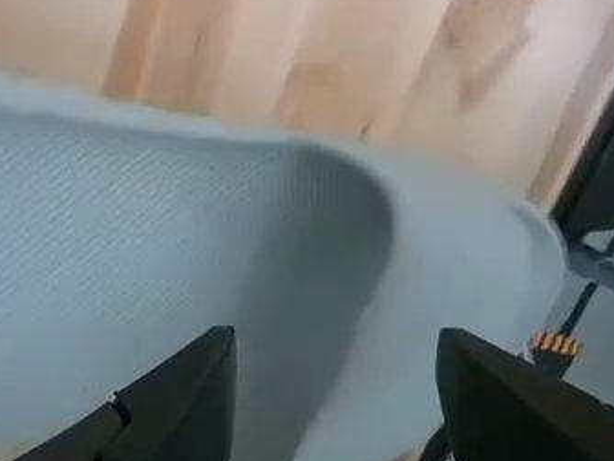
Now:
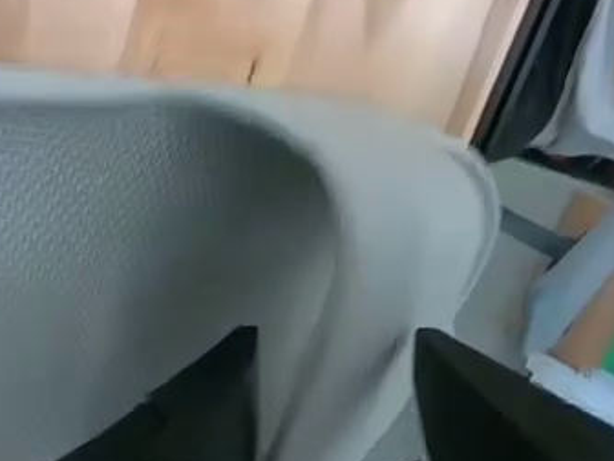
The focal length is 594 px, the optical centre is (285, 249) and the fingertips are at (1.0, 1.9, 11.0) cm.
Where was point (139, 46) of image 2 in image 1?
[285, 110]
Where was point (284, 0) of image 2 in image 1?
[392, 81]
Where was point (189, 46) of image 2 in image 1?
[319, 111]
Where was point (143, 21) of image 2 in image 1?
[290, 93]
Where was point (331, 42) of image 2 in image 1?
[428, 114]
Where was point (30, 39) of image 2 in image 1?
[214, 107]
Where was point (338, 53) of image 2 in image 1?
[434, 122]
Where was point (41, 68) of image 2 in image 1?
[210, 119]
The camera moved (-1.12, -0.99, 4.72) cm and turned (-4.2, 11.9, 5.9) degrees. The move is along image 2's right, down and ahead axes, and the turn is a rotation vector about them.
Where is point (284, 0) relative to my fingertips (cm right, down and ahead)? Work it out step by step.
Same point in image 1: (392, 81)
Lens distortion: small
With the camera's turn undone = (392, 81) rotated by (4.2, -11.9, -5.9) degrees = (248, 31)
Disparity in x = 248 - 284 = -36 px
Pixels from centre = 248 - 285 = -37 px
Depth = (focal length × move right - pixels from centre × move ahead) / disparity = (594 × (-1.12) - (-37) × 4.72) / (-36) = (-665.28 - (-174.64)) / (-36) = -490.64 / (-36) = 13.6 cm
Right of the camera = (x - centre x) × depth / focal length = (284 - 285) × 13.6 / 594 = 0.0 cm
Down from the camera = (y - centre y) × depth / focal length = (0 - 249) × 13.6 / 594 = -5.7 cm
Offset = (right, down, depth) - fingertips = (0.0, -5.7, 13.6) - (1.0, 1.9, 11.0) = (-1.0, -7.6, 2.6) cm
Would the fingertips close on that exact spot? no
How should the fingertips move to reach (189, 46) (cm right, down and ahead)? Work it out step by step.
Same point in image 1: (319, 111)
Lens distortion: small
With the camera's turn undone = (319, 111) rotated by (4.2, -11.9, -5.9) degrees = (177, 66)
Disparity in y = 66 - 46 = 20 px
Pixels from centre = 66 - 249 = -183 px
Depth = (focal length × move down - pixels from centre × move ahead) / disparity = (594 × (-0.99) - (-183) × 4.72) / 20 = (-588.06 - (-863.76)) / 20 = 275.7 / 20 = 13.8 cm
Right of the camera = (x - centre x) × depth / focal length = (189 - 285) × 13.8 / 594 = -2.2 cm
Down from the camera = (y - centre y) × depth / focal length = (46 - 249) × 13.8 / 594 = -4.7 cm
Offset = (right, down, depth) - fingertips = (-2.2, -4.7, 13.8) - (1.0, 1.9, 11.0) = (-3.2, -6.6, 2.8) cm
Would the fingertips close on that exact spot? no
